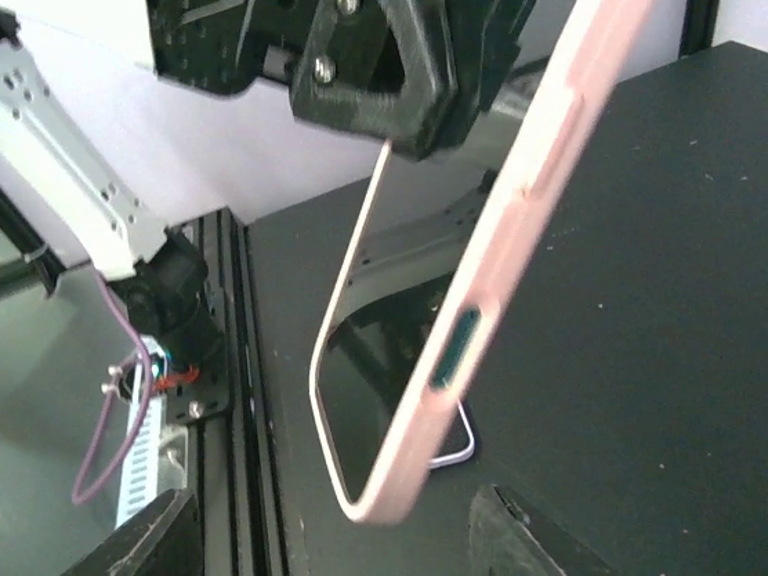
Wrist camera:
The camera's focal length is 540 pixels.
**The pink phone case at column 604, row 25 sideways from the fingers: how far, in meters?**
right: 0.045

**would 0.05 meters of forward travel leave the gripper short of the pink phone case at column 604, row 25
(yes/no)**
no

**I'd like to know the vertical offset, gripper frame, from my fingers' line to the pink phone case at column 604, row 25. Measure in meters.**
up: 0.078

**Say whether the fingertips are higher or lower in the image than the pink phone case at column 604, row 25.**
lower

